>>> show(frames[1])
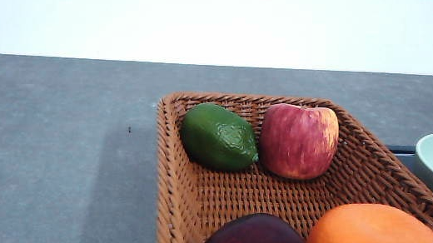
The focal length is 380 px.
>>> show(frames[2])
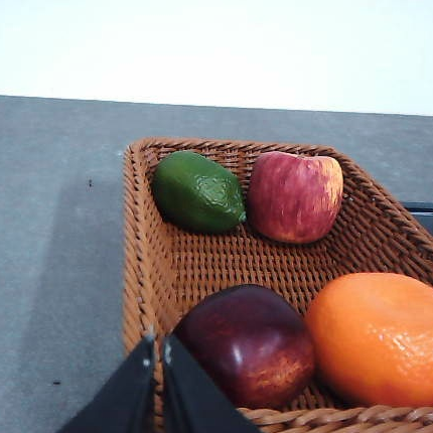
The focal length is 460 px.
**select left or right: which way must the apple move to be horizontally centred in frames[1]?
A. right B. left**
B.

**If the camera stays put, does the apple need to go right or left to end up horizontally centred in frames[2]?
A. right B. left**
B.

